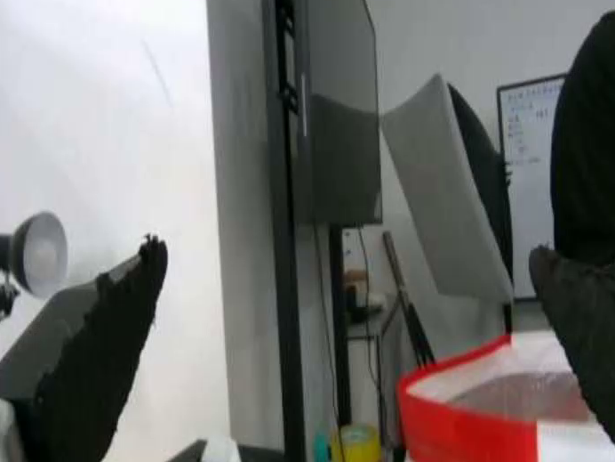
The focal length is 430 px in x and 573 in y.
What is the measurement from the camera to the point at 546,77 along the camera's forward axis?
251.2 cm

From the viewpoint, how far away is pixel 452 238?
1853 millimetres

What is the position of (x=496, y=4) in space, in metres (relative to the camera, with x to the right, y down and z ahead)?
(1.179, -1.056, 2.714)

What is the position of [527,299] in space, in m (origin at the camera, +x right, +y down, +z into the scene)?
(1.309, 0.308, 2.529)

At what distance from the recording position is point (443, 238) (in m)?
1.914

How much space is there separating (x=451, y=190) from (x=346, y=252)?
130.4 cm

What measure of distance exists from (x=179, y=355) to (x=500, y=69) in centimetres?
249.7

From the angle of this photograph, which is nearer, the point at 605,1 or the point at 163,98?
the point at 163,98

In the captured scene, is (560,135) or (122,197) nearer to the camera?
(122,197)

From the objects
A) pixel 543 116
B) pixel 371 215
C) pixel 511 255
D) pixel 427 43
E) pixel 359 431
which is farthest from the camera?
pixel 427 43

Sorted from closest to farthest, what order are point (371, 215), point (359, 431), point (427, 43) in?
1. point (359, 431)
2. point (371, 215)
3. point (427, 43)

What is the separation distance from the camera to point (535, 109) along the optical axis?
8.141 feet

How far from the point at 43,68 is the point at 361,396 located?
149.4cm

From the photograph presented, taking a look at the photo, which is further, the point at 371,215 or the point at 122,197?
the point at 371,215

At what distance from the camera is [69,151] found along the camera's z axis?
1010mm

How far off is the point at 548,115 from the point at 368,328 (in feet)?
4.753

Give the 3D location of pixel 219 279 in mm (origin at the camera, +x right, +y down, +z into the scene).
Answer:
(-178, 77, 885)

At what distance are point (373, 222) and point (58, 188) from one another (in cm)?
89.9

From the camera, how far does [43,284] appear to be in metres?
0.824

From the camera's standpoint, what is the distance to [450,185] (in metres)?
1.725

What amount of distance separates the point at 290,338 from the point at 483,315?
7.421ft

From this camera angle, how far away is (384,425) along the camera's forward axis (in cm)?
199.5

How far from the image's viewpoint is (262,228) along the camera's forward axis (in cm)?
106.0
